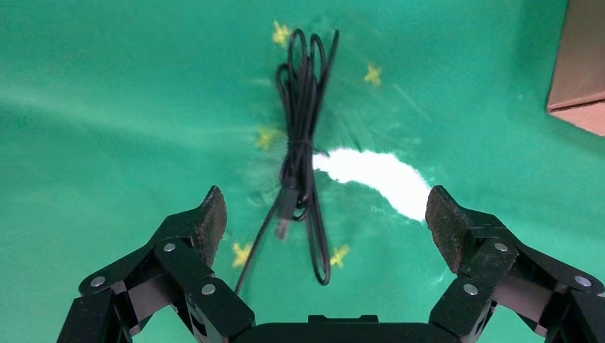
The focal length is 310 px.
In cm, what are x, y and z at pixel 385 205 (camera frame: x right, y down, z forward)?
(6.5, 2.4, 25.0)

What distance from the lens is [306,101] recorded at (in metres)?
0.222

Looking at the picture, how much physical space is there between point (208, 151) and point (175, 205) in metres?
0.045

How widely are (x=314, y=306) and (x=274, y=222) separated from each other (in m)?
0.075

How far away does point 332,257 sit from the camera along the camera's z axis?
0.247 metres

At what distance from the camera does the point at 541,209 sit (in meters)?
0.275

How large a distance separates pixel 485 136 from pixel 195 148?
23.6 centimetres

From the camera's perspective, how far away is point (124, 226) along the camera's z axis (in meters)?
0.208

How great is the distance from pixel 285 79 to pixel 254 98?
2.6cm

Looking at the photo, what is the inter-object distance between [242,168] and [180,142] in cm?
4.6

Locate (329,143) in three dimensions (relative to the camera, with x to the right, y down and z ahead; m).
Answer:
(0.020, -0.024, 0.241)

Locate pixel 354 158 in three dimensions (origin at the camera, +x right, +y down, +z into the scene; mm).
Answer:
(39, -12, 243)

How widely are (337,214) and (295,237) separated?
0.037 metres

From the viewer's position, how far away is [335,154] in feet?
0.789

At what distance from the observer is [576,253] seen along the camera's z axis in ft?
0.929

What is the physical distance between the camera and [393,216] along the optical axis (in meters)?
0.252

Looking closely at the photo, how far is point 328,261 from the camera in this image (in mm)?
238

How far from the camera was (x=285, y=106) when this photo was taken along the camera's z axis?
0.226 m
